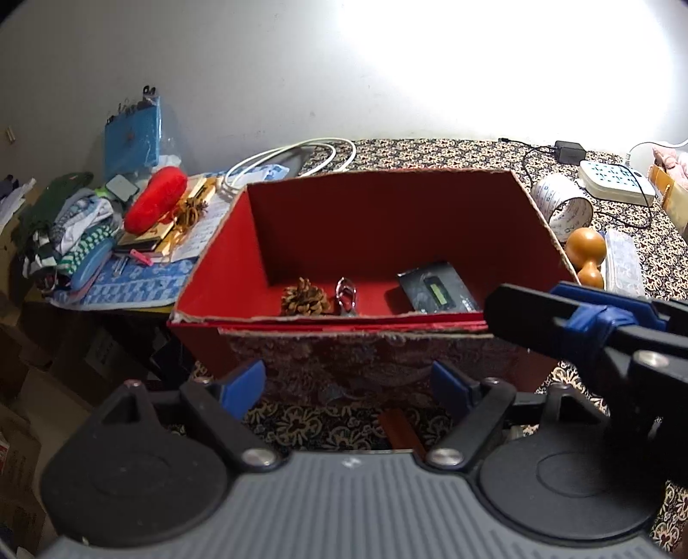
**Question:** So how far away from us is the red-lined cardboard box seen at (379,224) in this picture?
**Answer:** 13.1 in

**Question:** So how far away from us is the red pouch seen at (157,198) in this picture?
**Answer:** 19.3 in

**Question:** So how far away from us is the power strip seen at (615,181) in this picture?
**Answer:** 15.9 in

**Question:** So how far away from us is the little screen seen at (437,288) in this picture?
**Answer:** 12.4 in

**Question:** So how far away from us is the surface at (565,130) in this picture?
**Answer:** 21.0 in

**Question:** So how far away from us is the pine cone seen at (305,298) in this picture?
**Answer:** 12.3 in

